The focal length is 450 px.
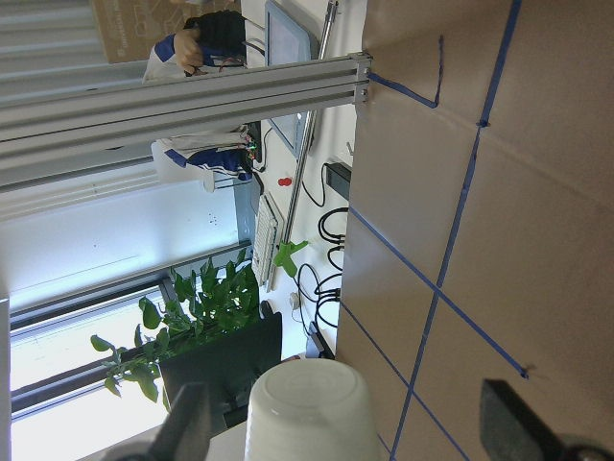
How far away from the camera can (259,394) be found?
8.12 inches

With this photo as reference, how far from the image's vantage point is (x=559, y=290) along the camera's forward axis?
17.97 inches

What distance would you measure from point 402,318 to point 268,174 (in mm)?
729

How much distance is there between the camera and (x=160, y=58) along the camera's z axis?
4.992 feet

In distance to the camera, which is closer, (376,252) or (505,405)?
(505,405)

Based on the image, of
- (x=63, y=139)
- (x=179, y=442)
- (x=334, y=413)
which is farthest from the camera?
(x=63, y=139)

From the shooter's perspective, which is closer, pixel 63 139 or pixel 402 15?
pixel 63 139

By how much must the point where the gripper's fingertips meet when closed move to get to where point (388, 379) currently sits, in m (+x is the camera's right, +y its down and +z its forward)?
(0.139, 0.227, 0.691)

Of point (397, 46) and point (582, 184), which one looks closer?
point (582, 184)

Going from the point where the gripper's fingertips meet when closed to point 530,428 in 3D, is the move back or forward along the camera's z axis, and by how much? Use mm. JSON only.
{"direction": "back", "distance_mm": 47}

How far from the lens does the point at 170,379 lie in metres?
1.05

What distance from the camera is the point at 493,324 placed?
556 millimetres

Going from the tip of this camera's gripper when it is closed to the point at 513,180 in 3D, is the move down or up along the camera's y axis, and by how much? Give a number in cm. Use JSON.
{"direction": "up", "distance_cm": 11.1}

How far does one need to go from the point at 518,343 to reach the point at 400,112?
32.6cm

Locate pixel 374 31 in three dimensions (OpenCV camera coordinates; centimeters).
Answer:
(8.9, -26.9, 60.3)

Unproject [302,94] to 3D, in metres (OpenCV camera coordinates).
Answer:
(-0.008, -0.182, 0.597)

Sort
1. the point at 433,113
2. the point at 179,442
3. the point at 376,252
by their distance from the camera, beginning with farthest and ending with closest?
the point at 376,252 > the point at 433,113 > the point at 179,442

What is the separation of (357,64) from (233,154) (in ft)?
4.03

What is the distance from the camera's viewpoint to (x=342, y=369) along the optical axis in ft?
0.73

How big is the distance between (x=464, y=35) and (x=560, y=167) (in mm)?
174

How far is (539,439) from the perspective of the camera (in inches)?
4.32

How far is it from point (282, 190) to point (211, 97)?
726mm

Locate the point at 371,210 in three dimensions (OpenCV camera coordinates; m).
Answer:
(0.104, -0.033, 0.738)

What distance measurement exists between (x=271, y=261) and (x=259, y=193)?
0.777 ft

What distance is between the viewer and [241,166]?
70.40 inches

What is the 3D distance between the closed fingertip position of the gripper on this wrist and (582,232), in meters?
0.36

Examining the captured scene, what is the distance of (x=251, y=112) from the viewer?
0.57 metres
